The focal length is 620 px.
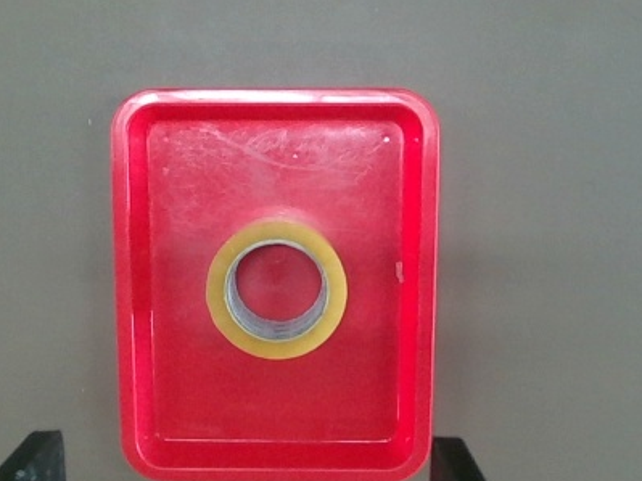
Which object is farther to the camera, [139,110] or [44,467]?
[139,110]

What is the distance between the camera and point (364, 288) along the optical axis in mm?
547

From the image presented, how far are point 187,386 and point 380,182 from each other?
0.815ft

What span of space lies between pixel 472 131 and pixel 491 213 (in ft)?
0.24

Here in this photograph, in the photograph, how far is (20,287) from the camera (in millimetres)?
538

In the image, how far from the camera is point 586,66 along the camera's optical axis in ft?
1.73

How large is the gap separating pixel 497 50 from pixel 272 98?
0.19 m

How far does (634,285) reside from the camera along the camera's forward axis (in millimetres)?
554

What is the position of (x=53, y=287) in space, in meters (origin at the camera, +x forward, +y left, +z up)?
(0.539, 0.235, -0.041)

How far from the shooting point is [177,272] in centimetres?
54.1

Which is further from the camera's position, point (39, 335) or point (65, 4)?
point (39, 335)

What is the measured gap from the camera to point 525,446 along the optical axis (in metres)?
0.57

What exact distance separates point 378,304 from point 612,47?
0.959 ft

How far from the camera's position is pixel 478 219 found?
1.778 ft

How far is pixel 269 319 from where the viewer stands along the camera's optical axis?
54.8 centimetres

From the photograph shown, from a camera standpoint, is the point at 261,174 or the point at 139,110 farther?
the point at 261,174

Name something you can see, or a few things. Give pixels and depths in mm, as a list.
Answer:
- tray [148, 382]: 544 mm
- tape [275, 288]: 545 mm

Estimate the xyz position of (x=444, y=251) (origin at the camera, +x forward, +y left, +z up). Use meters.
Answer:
(0.545, -0.107, -0.009)
